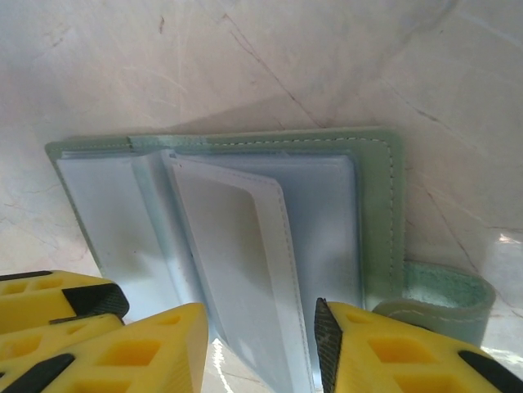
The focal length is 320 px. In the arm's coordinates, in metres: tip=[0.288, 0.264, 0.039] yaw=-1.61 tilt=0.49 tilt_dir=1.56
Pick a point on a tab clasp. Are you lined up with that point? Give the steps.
Tab clasp: at (441, 295)
Spot straight below the gripper: (281, 291)
Error right in the image ≈ 0.045 m
Error up in the image ≈ 0.006 m
Image right, in the arm's axes = (cos(yaw), sin(yaw)) = (cos(-1.61), sin(-1.61)) = (-0.039, -0.999)
Image up, in the arm's axes = (-sin(yaw), cos(yaw)) = (0.999, -0.039)
Move = error right × image right + error up × image up = 0.045 × (-0.039, -0.999) + 0.006 × (0.999, -0.039) = (0.004, -0.045) m
New position = tip + move = (0.288, 0.264) + (0.004, -0.045) = (0.292, 0.219) m
Distance to move = √(0.004² + (-0.045)²) = 0.045 m
Lined up (within 0.02 m)? 0.045 ≥ 0.02, so no
